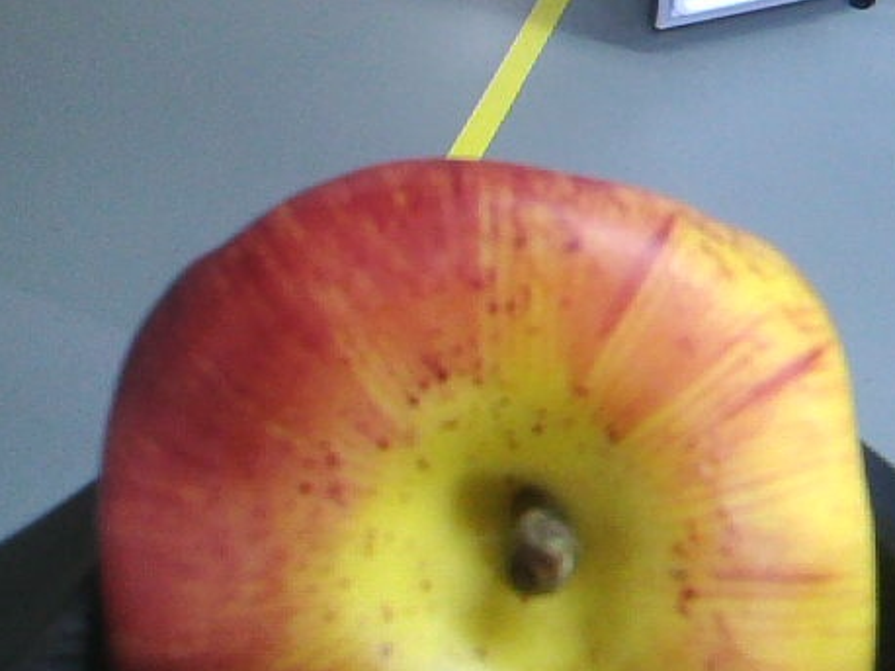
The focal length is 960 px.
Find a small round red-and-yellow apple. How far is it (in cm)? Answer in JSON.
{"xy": [479, 439], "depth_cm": 8.7}
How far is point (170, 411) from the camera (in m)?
0.085
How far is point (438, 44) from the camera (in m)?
1.693
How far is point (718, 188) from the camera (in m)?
1.478
